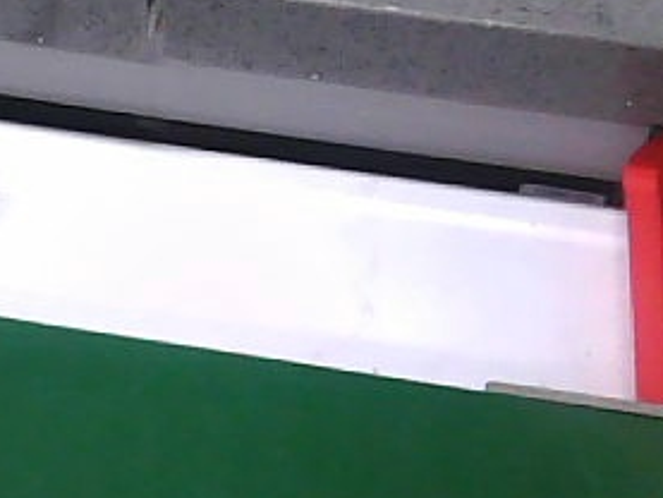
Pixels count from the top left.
farthest of the point at (647, 319) and the point at (365, 125):
point at (365, 125)
the point at (412, 314) camera depth (centimetres):
51.2
the point at (132, 22) depth from viewpoint (centimetres):
50.9
estimated 3D distance, the point at (412, 314) to the point at (487, 365) (centimetres):
3.8
estimated 3D distance, the point at (647, 319) to the point at (365, 125) (centimetres):
15.6
the point at (573, 183) distance to camera (centimetres):
57.0
the point at (274, 180) range from camera (centimetres):
56.1
